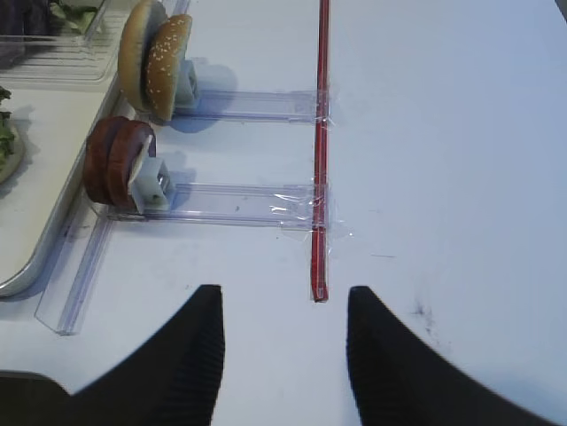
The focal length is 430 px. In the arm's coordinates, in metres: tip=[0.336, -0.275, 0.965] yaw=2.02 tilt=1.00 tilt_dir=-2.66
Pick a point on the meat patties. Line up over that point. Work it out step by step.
Meat patties: at (120, 166)
Going straight down, the gripper lands at: (299, 422)
Gap right in the image: about -0.116 m
Gap up in the image: about 0.147 m
Image right, in the arm's axes = (cos(yaw), sin(yaw)) = (cos(2.02), sin(2.02)) = (-0.434, 0.901)
Image up, in the arm's axes = (-sin(yaw), cos(yaw)) = (-0.901, -0.434)
Move = gap right * image right + gap up * image up = -0.116 * (-0.434, 0.901) + 0.147 * (-0.901, -0.434) = (-0.082, -0.168) m
Target = tip + move = (0.336, -0.275) + (-0.082, -0.168) = (0.254, -0.443) m
Length of the move = sqrt((-0.082)^2 + (-0.168)^2) = 0.187 m
Lined up before the move (within 0.02 m)? 0.187 >= 0.02, so no
